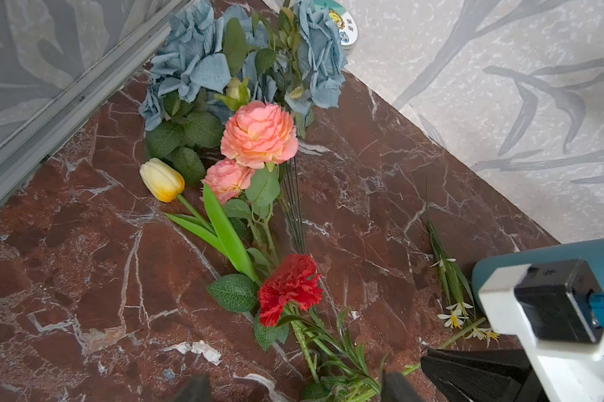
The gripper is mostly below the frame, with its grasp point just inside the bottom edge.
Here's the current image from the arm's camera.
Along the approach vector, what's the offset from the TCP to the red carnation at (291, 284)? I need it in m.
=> 0.155 metres
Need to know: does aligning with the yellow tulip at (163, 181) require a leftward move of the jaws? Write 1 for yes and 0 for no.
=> 1
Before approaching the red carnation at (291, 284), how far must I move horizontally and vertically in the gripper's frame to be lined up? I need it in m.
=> left 0.005 metres, down 0.082 metres
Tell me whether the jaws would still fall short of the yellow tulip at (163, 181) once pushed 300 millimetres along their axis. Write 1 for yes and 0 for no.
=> 0
